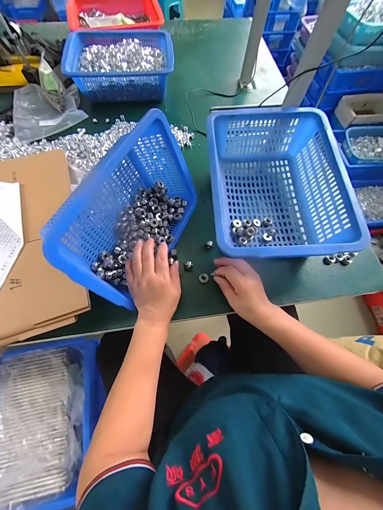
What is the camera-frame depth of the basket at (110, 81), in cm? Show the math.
Opposite edges: (60, 67), (174, 66)
Real span parallel to the image plane ~ 36.1 cm
Span in pixels = sqrt((174 - 60)**2 + (67 - 66)**2) = 114 px
Focal length ~ 210 px
Distance from the camera = focal length * real span / span in pixels = 210 * 36.1 / 114 = 66.5 cm
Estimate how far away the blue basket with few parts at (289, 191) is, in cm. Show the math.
Opposite edges: (214, 221), (366, 222)
Real span parallel to the image plane ~ 34.2 cm
Span in pixels = sqrt((366 - 214)**2 + (222 - 221)**2) = 152 px
Distance from the camera = focal length * real span / span in pixels = 210 * 34.2 / 152 = 47.3 cm
